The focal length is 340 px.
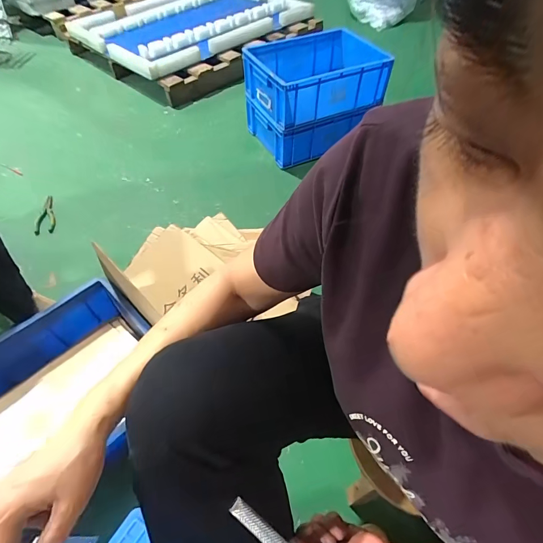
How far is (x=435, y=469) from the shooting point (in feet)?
0.83

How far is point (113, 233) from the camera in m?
1.25

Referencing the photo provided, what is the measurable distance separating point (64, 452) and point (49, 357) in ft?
2.21

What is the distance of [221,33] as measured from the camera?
1.98 meters

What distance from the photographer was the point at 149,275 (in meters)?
1.02

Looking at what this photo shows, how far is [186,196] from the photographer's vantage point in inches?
53.52

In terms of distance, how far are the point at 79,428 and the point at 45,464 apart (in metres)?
0.04

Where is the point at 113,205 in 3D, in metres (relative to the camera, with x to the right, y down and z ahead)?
(-0.606, -0.253, 1.307)

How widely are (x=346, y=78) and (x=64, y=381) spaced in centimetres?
128.8

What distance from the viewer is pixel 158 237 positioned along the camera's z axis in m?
1.07

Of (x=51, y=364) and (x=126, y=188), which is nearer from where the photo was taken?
(x=51, y=364)

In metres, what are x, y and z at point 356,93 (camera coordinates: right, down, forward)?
(0.324, -0.679, 1.306)

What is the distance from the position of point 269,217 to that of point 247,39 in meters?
1.27

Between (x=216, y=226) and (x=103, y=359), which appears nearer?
(x=103, y=359)

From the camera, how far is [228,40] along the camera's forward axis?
6.390 feet

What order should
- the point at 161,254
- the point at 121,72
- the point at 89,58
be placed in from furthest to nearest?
the point at 89,58, the point at 121,72, the point at 161,254

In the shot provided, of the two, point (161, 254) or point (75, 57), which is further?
point (75, 57)

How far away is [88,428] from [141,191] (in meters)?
1.22

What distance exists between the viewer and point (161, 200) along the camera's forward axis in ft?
4.50

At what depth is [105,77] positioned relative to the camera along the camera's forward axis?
7.005ft

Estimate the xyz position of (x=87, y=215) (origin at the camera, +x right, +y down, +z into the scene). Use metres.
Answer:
(-0.697, -0.213, 1.290)

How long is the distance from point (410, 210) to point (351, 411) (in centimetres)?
18.9

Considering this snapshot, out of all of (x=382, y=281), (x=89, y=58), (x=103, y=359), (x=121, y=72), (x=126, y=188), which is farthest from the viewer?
(x=89, y=58)
